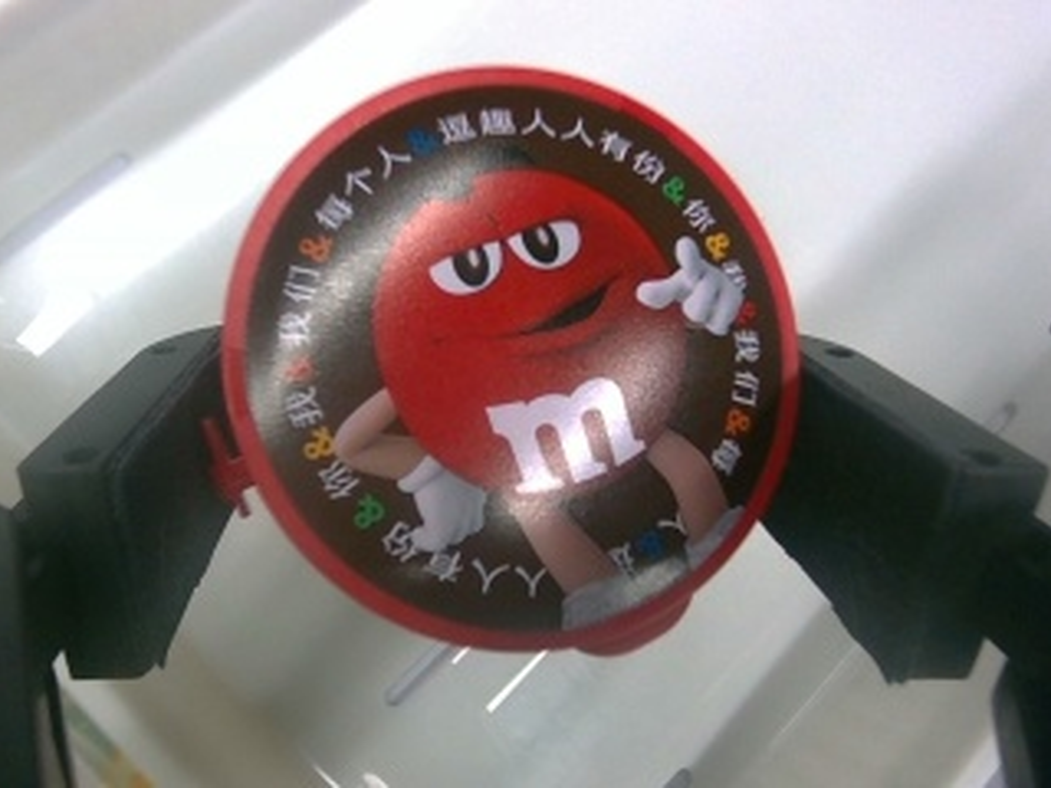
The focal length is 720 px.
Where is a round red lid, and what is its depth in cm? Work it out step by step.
Location: (510, 352)
Edges: (500, 644), (521, 70)
Size in the image = sqrt((521 - 500)^2 + (644 - 70)^2) = 574 px
Physical size: about 5.8 cm
Depth = focal length * physical size / size in the image = 720 * 5.8 / 574 = 7.3 cm
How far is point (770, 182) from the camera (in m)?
0.171
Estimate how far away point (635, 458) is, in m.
0.070
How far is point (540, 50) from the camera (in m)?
0.165
